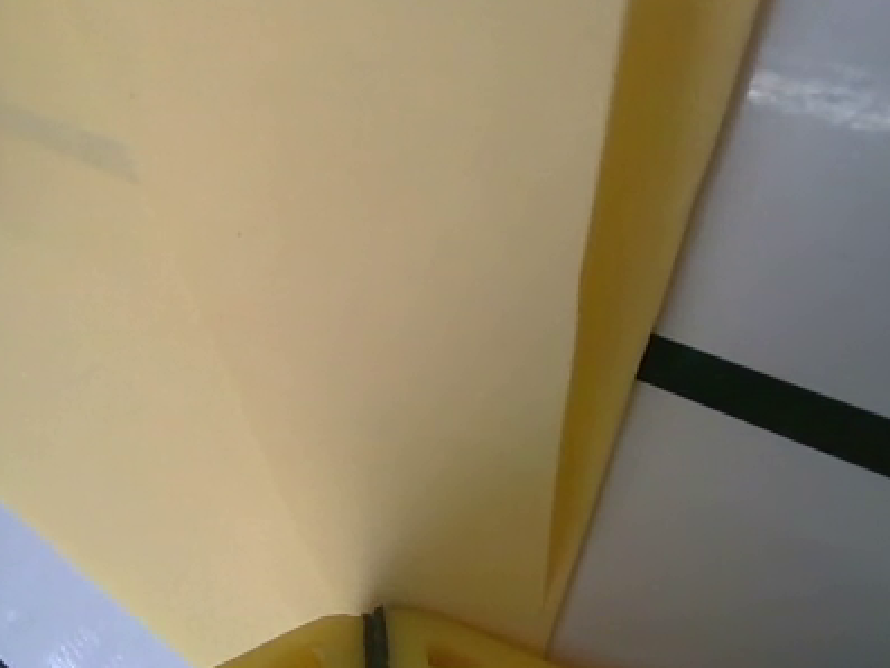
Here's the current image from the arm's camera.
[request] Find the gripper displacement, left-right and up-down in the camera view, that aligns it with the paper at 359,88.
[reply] 0.2 cm left / 5.7 cm up.
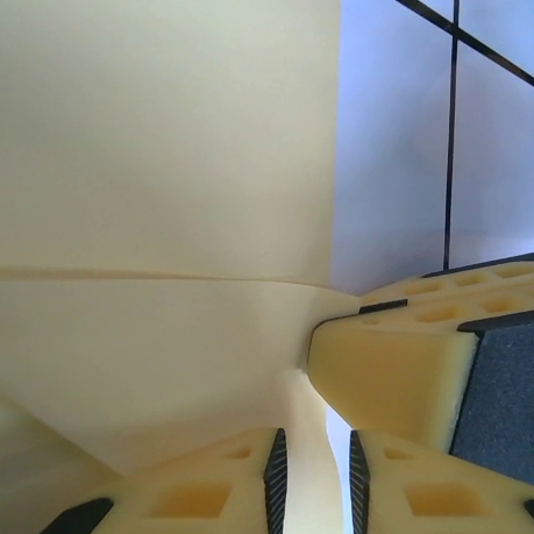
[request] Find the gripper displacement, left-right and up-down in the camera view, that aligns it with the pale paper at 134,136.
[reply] 3.2 cm left / 6.0 cm up.
